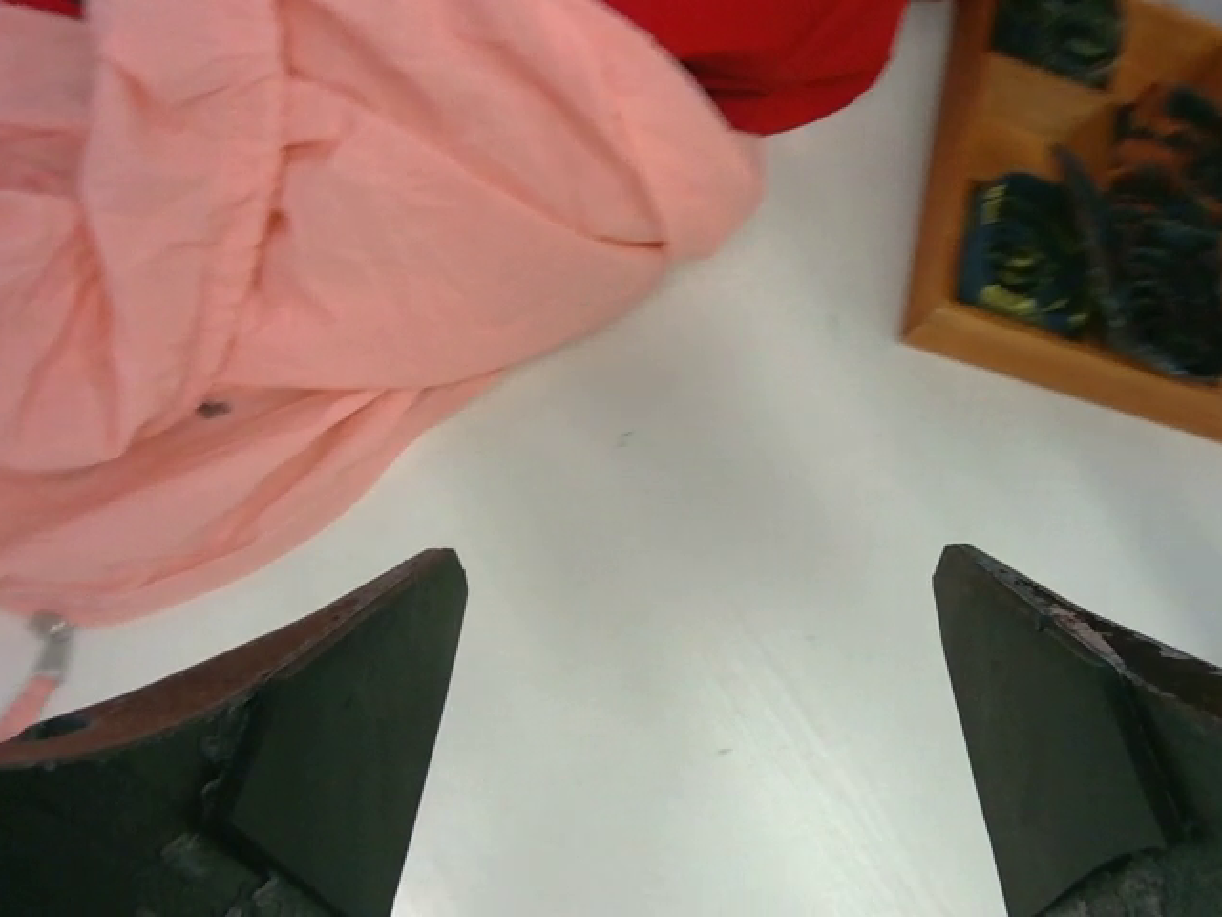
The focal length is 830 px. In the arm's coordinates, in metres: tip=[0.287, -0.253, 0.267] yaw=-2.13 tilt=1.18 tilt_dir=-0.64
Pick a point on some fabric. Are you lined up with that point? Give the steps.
Fabric: at (260, 211)
Going straight down, the gripper lands at: (602, 653)
Error right in the picture ≈ -0.146 m
Error up in the picture ≈ 0.164 m
Picture right, in the arm's axes = (cos(yaw), sin(yaw)) = (cos(-2.13), sin(-2.13)) = (-0.531, -0.848)
Picture up, in the arm's axes = (-sin(yaw), cos(yaw)) = (0.848, -0.531)
Move = error right × picture right + error up × picture up = -0.146 × (-0.531, -0.848) + 0.164 × (0.848, -0.531) = (0.217, 0.037) m
New position = tip + move = (0.287, -0.253) + (0.217, 0.037) = (0.504, -0.216) m
Length of the move = √(0.217² + 0.037²) = 0.220 m
Lined up (within 0.02 m)? 0.220 ≥ 0.02, so no
